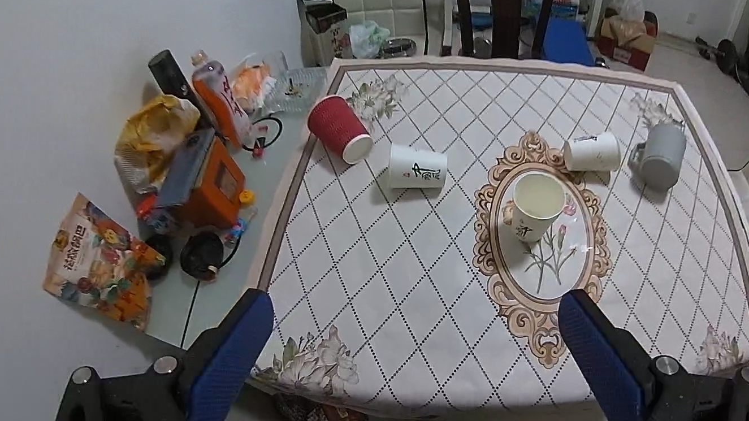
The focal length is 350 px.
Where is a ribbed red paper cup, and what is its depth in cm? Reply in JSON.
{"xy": [338, 128], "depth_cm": 57.6}
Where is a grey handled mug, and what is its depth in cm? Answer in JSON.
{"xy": [660, 161], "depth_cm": 47.7}
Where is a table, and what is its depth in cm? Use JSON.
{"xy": [693, 258], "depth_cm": 43.6}
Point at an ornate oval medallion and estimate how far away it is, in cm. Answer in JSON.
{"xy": [546, 304], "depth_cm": 43.5}
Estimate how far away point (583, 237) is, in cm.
49.0
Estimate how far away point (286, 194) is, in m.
0.586
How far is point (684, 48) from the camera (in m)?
2.079
